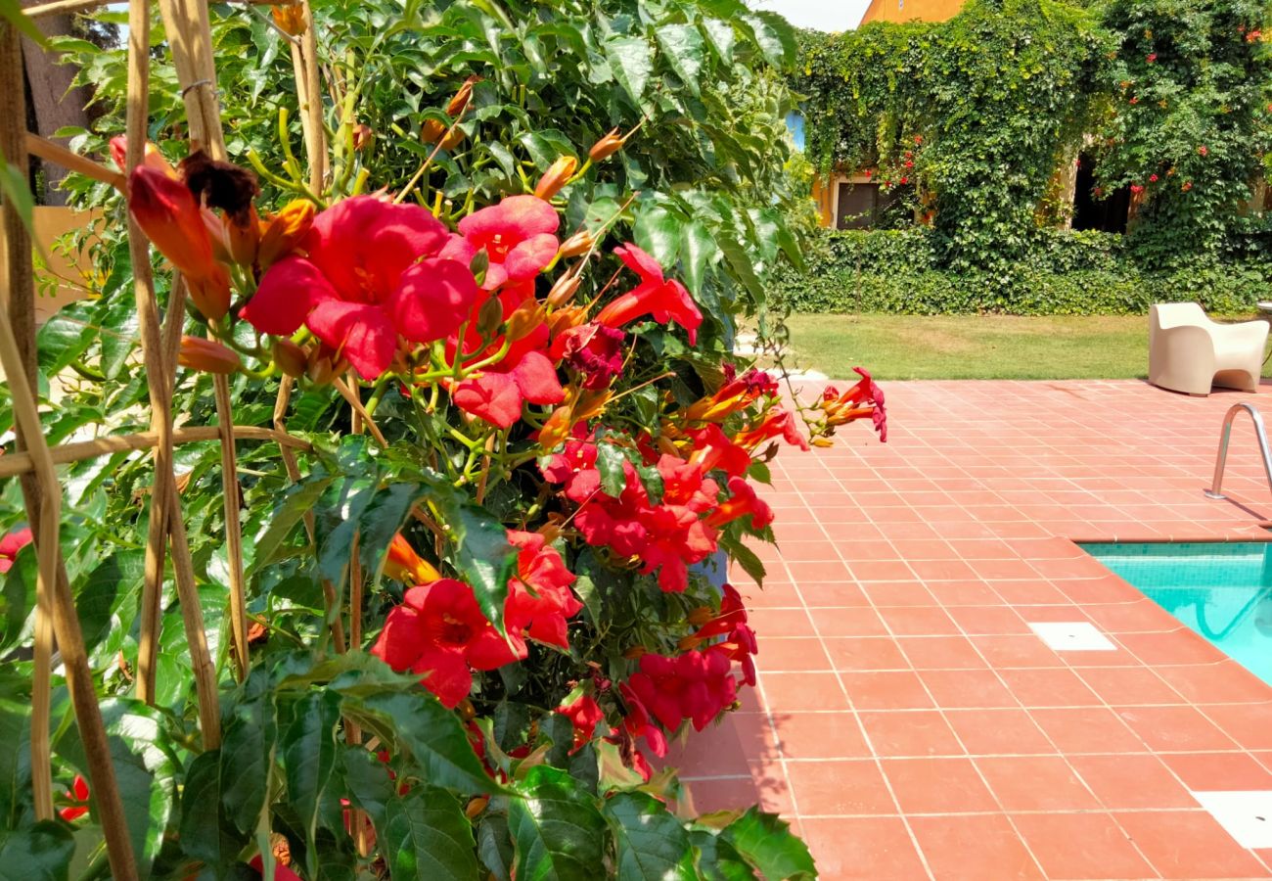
How much jaw opening does the red trumpet flower at pixel (367, 283) require?
1: 0.7 metres
2: 0.2 metres
3: 0.4 metres
4: 0.1 metres

4

At what distance from the camera does the red floor tile at pixel (1035, 783) appear?
1: 2.4 metres
2: 1.4 metres

1

From where this photo was taken, how far away is the red trumpet flower at pixel (367, 283)?
1: 0.3 metres
2: 0.6 metres

2

